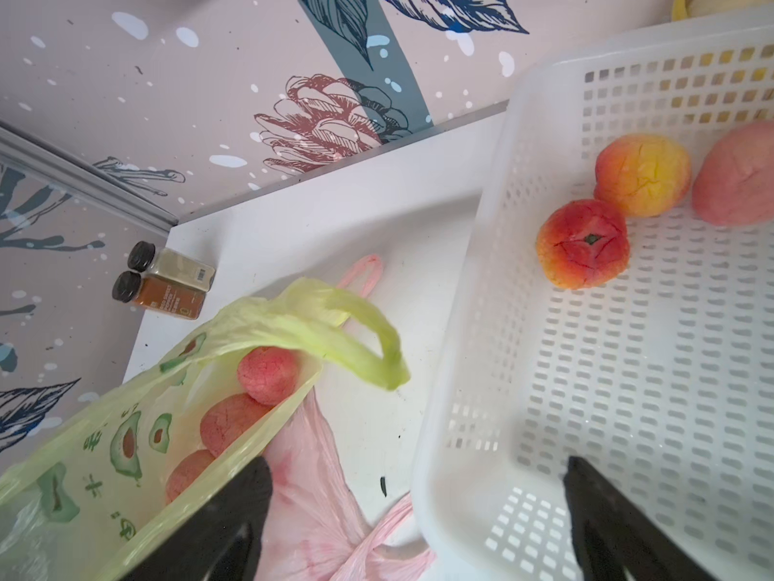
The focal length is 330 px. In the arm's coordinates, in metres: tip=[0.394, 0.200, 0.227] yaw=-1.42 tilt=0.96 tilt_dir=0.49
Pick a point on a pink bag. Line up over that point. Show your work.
Pink bag: pixel (321, 543)
Going straight down, the gripper lands at: (527, 454)
Offset right in the image ~ -0.210 m
Offset up in the image ~ -0.079 m
Image right, in the arm's axes = (cos(yaw), sin(yaw)) = (cos(-1.42), sin(-1.42)) = (0.150, -0.989)
Image up, in the arm's axes = (-sin(yaw), cos(yaw)) = (0.989, 0.150)
Move = offset right * image right + offset up * image up = -0.210 * (0.150, -0.989) + (-0.079) * (0.989, 0.150) = (-0.110, 0.196) m
New position = tip + move = (0.394, 0.200) + (-0.110, 0.196) = (0.284, 0.396) m
Length of the move = sqrt((-0.110)**2 + 0.196**2) = 0.225 m
Lined up to begin with (within 0.02 m)? 0.225 >= 0.02, so no
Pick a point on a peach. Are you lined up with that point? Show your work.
Peach: pixel (643, 164)
Going straight down, the gripper lands at: (527, 454)
Offset right in the image ~ 0.117 m
Offset up in the image ~ 0.185 m
Image right, in the arm's axes = (cos(yaw), sin(yaw)) = (cos(-1.42), sin(-1.42)) = (0.150, -0.989)
Image up, in the arm's axes = (-sin(yaw), cos(yaw)) = (0.989, 0.150)
Move = offset right * image right + offset up * image up = 0.117 * (0.150, -0.989) + 0.185 * (0.989, 0.150) = (0.201, -0.088) m
New position = tip + move = (0.394, 0.200) + (0.201, -0.088) = (0.595, 0.112) m
Length of the move = sqrt(0.201**2 + (-0.088)**2) = 0.219 m
Lined up (within 0.02 m)? 0.219 >= 0.02, so no
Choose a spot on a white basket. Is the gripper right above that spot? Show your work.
White basket: pixel (698, 374)
Going straight down, the gripper lands at: (527, 454)
Offset right in the image ~ 0.128 m
Offset up in the image ~ 0.052 m
Image right, in the arm's axes = (cos(yaw), sin(yaw)) = (cos(-1.42), sin(-1.42)) = (0.150, -0.989)
Image up, in the arm's axes = (-sin(yaw), cos(yaw)) = (0.989, 0.150)
Move = offset right * image right + offset up * image up = 0.128 * (0.150, -0.989) + 0.052 * (0.989, 0.150) = (0.071, -0.119) m
New position = tip + move = (0.394, 0.200) + (0.071, -0.119) = (0.465, 0.081) m
Length of the move = sqrt(0.071**2 + (-0.119)**2) = 0.139 m
Lined up (within 0.02 m)? 0.139 >= 0.02, so no
